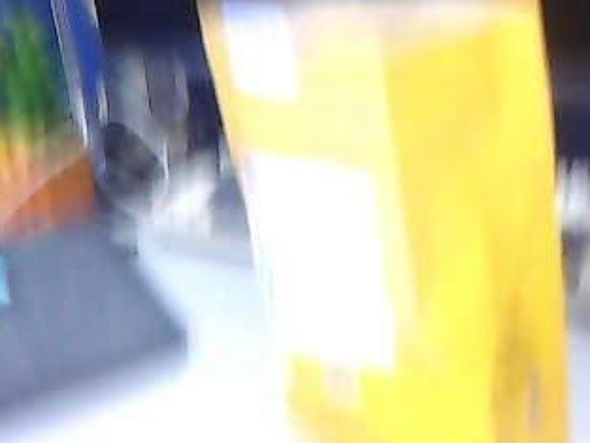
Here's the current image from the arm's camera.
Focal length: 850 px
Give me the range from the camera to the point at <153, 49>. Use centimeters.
about 80.1 centimeters
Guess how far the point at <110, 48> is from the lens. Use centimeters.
about 82.9 centimeters
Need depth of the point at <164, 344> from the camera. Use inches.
about 24.9 inches
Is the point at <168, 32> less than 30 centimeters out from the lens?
nope
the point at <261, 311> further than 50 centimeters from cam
yep
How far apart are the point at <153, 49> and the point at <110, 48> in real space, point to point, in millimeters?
about 53 millimeters
